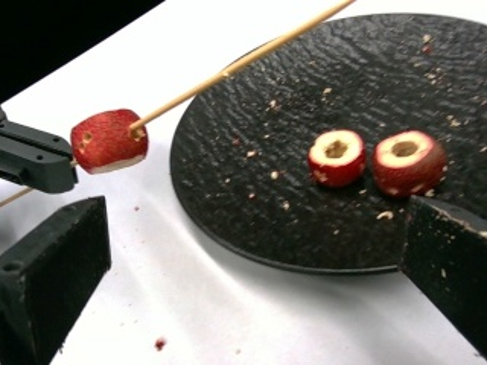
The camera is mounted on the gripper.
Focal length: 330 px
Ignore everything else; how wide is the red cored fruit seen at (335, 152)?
2.7 cm.

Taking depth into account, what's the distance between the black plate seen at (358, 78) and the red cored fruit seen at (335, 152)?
7.8 cm.

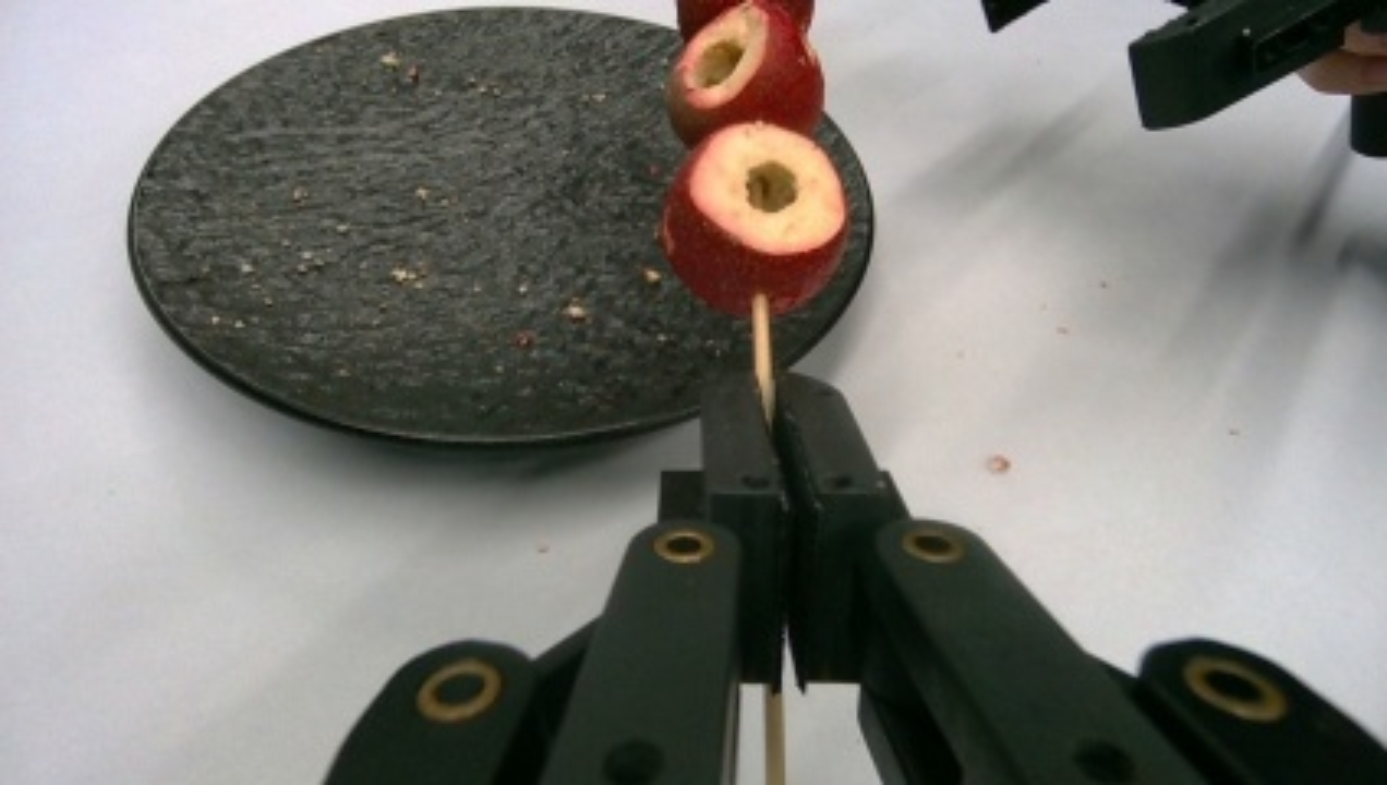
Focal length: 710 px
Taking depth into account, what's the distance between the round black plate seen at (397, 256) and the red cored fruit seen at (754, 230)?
14.3 cm.

